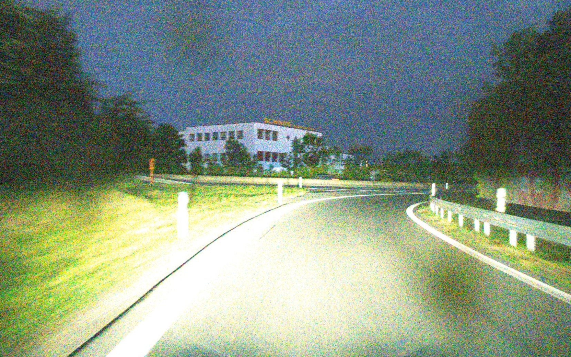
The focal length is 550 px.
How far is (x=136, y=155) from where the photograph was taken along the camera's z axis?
19.0 m

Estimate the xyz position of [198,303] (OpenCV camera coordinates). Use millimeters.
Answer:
(-997, 1367, 6442)

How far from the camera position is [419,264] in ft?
32.1

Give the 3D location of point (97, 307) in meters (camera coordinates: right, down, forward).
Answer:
(-2.13, 1.39, 6.41)

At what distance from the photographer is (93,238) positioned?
39.8ft

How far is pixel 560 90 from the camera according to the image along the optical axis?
13.3 metres

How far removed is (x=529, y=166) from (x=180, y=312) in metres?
11.6

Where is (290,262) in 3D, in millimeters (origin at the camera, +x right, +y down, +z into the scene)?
(89, 1358, 9475)

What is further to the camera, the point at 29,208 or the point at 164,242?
the point at 29,208

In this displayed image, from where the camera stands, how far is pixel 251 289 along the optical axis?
23.8 ft

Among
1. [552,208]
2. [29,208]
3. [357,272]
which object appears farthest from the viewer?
[552,208]

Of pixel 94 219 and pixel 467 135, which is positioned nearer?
pixel 94 219

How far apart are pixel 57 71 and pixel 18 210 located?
4473mm

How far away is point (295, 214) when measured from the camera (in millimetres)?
20170

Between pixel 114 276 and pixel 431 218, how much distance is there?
15.6m

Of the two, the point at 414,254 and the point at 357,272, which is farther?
the point at 414,254

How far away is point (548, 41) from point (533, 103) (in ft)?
92.4

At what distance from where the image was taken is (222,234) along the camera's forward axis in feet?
44.4

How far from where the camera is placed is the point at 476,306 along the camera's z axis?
6.63 m

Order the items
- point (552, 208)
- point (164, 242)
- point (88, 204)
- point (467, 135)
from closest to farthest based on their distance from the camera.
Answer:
point (164, 242) → point (552, 208) → point (88, 204) → point (467, 135)

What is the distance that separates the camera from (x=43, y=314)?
587 centimetres

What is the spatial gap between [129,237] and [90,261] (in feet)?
13.1

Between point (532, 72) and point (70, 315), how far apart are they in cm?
1348
